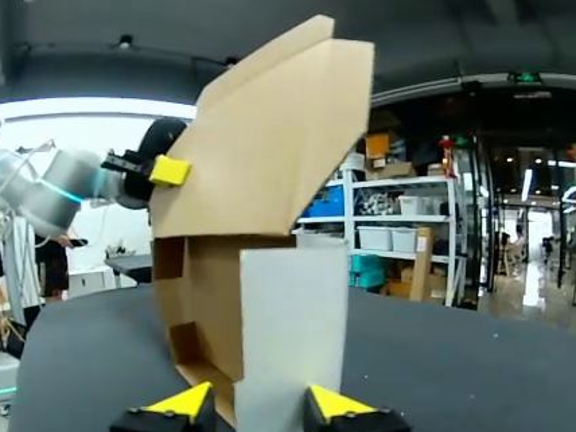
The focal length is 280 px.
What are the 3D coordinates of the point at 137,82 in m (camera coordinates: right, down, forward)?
(-1.709, -1.726, 2.810)

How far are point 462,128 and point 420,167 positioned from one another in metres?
1.08

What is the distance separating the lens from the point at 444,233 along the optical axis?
2.42 metres

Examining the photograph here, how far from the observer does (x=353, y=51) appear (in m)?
0.13

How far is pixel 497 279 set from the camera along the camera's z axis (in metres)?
3.97

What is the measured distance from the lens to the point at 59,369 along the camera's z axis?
211 mm

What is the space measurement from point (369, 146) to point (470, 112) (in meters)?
1.41

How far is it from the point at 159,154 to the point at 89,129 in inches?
126.85

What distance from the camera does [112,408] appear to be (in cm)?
16.4

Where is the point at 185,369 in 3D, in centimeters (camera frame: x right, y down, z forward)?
(-10.9, 16.0, 25.2)

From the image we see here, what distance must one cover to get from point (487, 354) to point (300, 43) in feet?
1.27

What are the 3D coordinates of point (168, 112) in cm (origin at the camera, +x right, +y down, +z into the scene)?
(-139.6, -134.4, 310.5)

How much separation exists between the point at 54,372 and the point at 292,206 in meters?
0.33

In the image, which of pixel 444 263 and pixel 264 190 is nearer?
pixel 264 190

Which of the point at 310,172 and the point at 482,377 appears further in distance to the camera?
the point at 482,377

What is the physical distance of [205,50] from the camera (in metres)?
3.09

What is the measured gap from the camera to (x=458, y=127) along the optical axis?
2835 mm

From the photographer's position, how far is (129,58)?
2.72 metres

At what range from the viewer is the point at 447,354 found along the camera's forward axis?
0.911 ft

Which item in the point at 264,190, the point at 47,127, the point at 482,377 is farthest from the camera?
the point at 47,127

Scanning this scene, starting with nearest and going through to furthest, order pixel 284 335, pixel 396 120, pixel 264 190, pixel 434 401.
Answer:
pixel 284 335
pixel 264 190
pixel 434 401
pixel 396 120

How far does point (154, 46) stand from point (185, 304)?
3.66 meters

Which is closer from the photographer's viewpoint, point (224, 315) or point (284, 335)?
point (284, 335)
